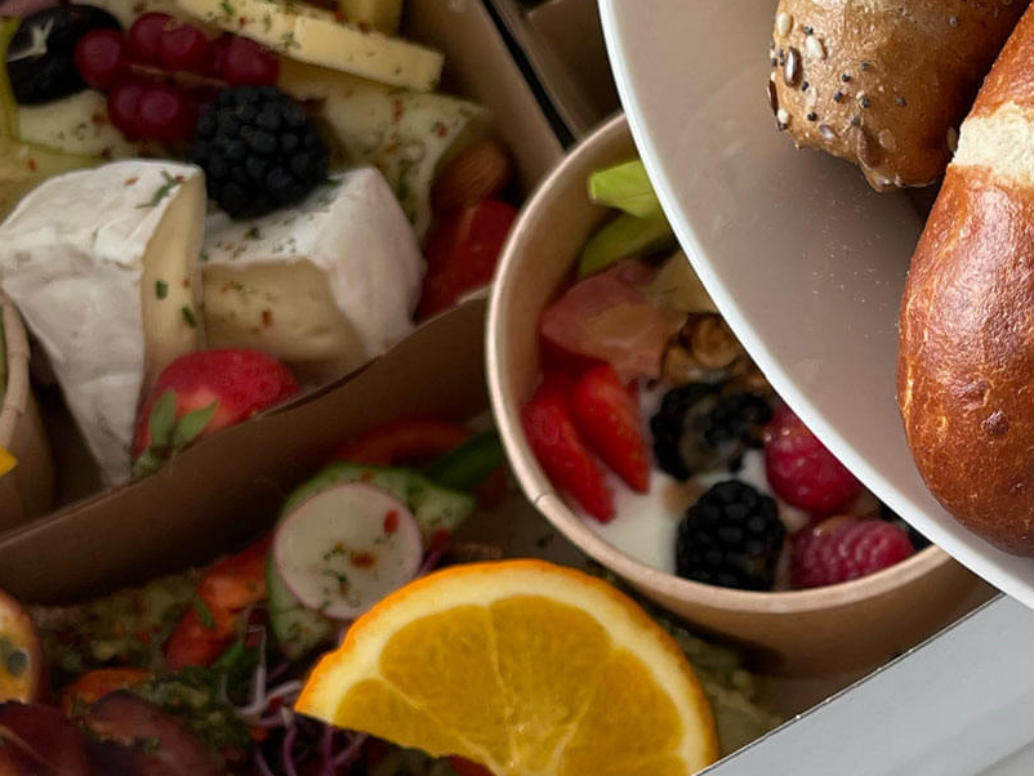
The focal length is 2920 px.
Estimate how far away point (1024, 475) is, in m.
0.293
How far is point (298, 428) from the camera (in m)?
0.438
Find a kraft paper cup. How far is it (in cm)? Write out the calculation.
Location: (716, 611)
Opposite edges: (504, 249), (865, 670)
Size in the image = √((865 - 504)² + (670 - 249)²) = 555 px
Physical size ≈ 7.8 cm
Distance from the camera = focal length · physical size / size in the image = 2920 · 7.8 / 555 = 41.0 cm
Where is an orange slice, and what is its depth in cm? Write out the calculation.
Location: (526, 683)
Opposite edges: (339, 643), (712, 725)
Size in the image = √((712 - 339)² + (725 - 643)²) = 382 px
Physical size ≈ 5.2 cm
Distance from the camera = focal length · physical size / size in the image = 2920 · 5.2 / 382 = 39.7 cm
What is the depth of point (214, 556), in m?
0.455
